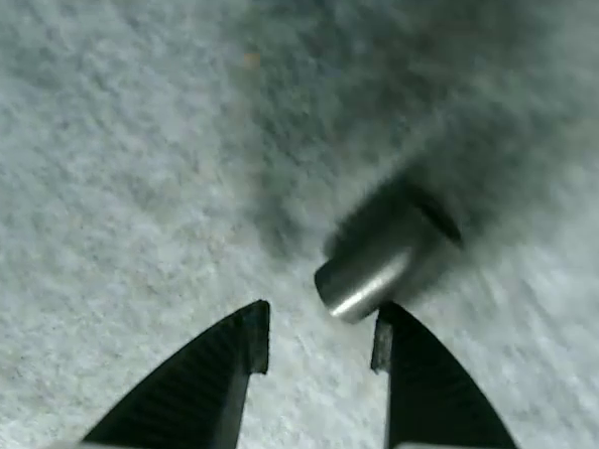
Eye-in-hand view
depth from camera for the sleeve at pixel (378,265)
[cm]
10.6 centimetres
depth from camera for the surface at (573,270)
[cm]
11.1 centimetres
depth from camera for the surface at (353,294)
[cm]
10.9 centimetres
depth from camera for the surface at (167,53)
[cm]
10.9 centimetres
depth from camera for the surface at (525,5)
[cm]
9.1 centimetres
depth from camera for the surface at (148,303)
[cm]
14.4 centimetres
